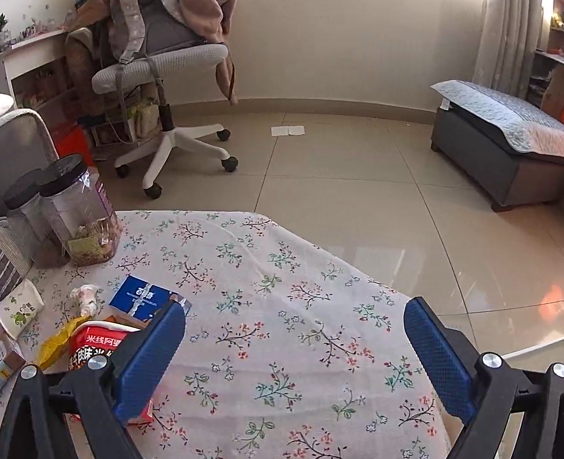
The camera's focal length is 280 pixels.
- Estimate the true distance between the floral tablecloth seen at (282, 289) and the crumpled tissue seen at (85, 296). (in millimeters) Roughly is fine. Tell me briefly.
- Somewhere around 277 mm.
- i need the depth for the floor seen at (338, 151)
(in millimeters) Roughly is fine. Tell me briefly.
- Estimated at 1194 mm.
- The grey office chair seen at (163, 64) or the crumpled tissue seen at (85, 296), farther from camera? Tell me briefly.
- That's the grey office chair.
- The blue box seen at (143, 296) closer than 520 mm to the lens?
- yes
